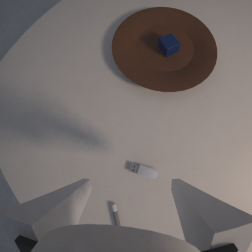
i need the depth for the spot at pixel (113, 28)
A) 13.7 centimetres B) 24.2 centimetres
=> B
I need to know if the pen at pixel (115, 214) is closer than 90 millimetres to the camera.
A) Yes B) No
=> B
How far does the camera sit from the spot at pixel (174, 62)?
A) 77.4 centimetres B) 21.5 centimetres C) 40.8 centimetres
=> B
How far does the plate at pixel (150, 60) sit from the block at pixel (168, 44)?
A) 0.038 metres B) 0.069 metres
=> A
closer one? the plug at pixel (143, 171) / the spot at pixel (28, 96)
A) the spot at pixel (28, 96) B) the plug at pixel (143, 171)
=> B
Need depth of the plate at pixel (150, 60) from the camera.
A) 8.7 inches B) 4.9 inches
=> A
